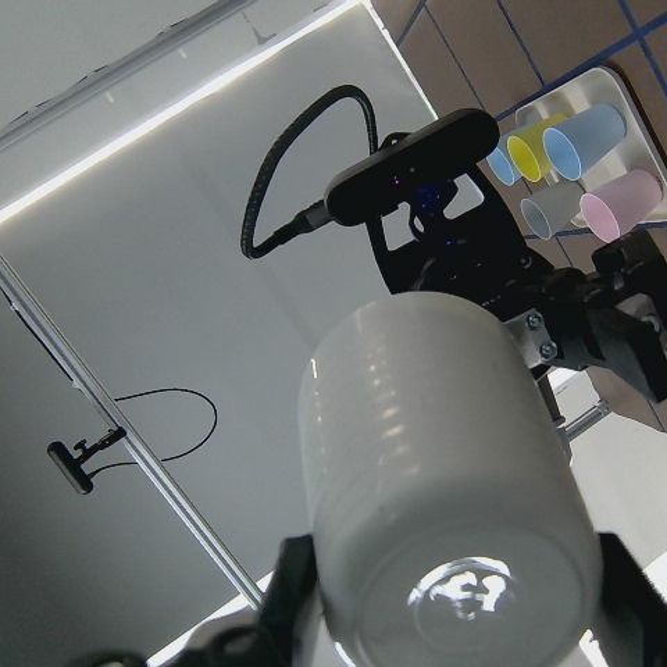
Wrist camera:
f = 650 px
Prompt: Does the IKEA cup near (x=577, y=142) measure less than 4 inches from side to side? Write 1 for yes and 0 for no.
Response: 1

